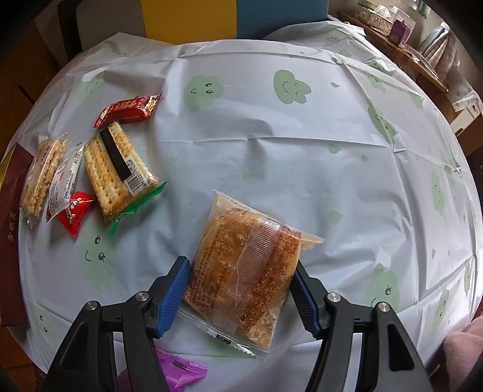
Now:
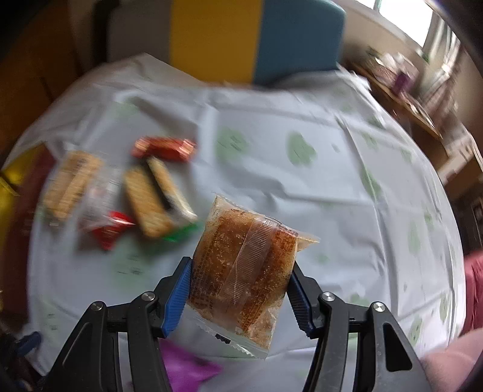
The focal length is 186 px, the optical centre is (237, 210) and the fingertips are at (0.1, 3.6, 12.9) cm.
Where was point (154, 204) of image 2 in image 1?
[111, 173]
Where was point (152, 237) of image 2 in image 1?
[111, 212]
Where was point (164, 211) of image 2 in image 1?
[121, 179]
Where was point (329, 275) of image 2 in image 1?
[345, 240]
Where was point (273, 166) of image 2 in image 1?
[258, 107]
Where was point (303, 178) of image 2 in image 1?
[298, 117]
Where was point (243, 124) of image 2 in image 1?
[218, 68]
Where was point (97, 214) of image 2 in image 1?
[60, 199]
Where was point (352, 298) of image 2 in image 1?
[375, 271]
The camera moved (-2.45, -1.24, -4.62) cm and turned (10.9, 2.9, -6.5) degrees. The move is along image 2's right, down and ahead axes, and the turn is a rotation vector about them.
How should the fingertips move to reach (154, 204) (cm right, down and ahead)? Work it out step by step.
Match in image 1: (111, 173)
Lens distortion: too large to triangulate
Depth by eye ≈ 16.7 cm
Right of the camera ≈ -7.9 cm
Down from the camera ≈ -0.5 cm
From the fingertips = (right, down, depth) - fingertips = (-7.9, -0.5, 16.7) - (0.1, 3.6, 12.9) = (-8.0, -4.1, 3.8) cm
Between the fingers? no
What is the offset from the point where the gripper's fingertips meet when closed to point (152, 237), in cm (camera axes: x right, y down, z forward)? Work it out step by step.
Match in image 1: (111, 212)
Lens distortion: too large to triangulate
Depth by eye ≈ 15.6 cm
Right of the camera ≈ -7.7 cm
Down from the camera ≈ 2.5 cm
From the fingertips = (right, down, depth) - fingertips = (-7.7, 2.5, 15.6) - (0.1, 3.6, 12.9) = (-7.8, -1.1, 2.7) cm
Between the fingers? no
